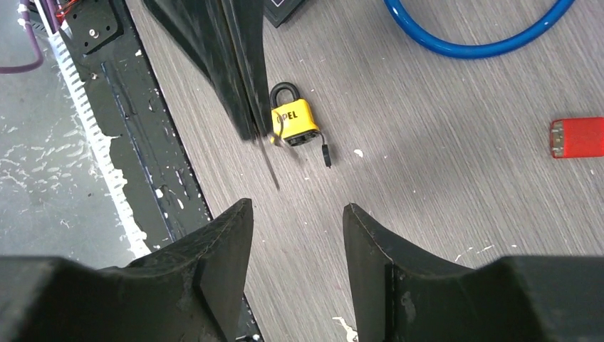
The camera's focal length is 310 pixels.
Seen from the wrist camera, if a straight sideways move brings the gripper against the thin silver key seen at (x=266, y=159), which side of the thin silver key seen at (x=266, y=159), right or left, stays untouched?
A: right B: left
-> B: left
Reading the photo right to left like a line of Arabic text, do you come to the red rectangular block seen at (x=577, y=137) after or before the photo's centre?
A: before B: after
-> A: before
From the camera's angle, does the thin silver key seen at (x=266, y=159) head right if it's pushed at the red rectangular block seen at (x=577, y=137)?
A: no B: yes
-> B: yes
